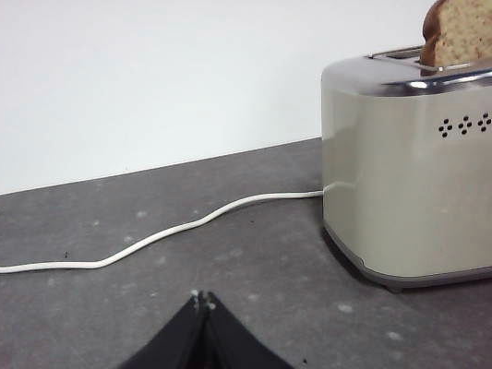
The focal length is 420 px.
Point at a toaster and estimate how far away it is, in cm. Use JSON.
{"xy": [409, 166], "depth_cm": 30.3}
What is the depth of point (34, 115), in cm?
70.8
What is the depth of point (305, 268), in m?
0.416
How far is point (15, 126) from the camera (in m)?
0.710
